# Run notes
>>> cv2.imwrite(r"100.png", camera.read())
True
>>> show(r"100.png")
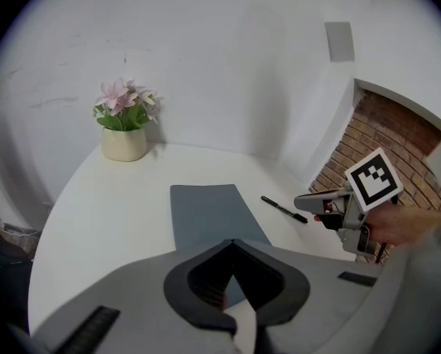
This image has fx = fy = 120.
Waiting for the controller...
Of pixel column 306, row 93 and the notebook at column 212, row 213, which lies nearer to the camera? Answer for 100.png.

The notebook at column 212, row 213.

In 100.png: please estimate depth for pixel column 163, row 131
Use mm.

390mm.

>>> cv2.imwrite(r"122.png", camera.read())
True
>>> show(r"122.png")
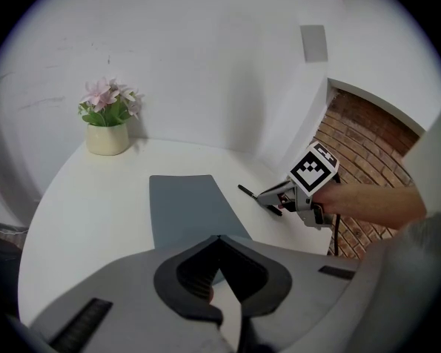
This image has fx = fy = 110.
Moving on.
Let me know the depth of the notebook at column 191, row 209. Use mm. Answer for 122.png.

196mm.

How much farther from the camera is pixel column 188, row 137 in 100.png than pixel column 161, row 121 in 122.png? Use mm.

70mm.

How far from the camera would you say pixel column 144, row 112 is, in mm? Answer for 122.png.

317mm.

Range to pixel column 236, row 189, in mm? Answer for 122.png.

318mm.

